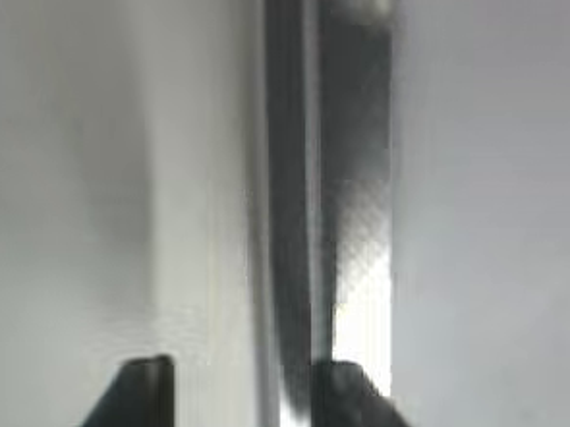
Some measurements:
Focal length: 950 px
Input: Estimate depth: pixel (116,201). Answer in cm. Leave out the unit.
Output: 12.8
Input: How far off is pixel (387,45) from whoever took this picture, in cm? Leave out the unit.
Output: 12.2
Input: Would you say pixel (449,207) sits under 7.2 centimeters away from the camera? True or false?
Output: false
Input: How far into the scene is pixel (244,93), counting from the camera, in cm? Leave out the unit.
Output: 12.4
Input: Roughly how far is pixel (122,182) from pixel (387,45) in the actual scene, in cm? Leave out the unit.
Output: 3.9
Input: Pixel (449,207) to pixel (244,93), how far, in cm? Leave out the unit.
Output: 3.2
Input: Give me the range from the camera to pixel (493,149). Answer in cm. Leave out the unit.
Output: 12.7
Input: distance from camera to pixel (122,182), in cm? Leave out the unit.
Output: 12.7
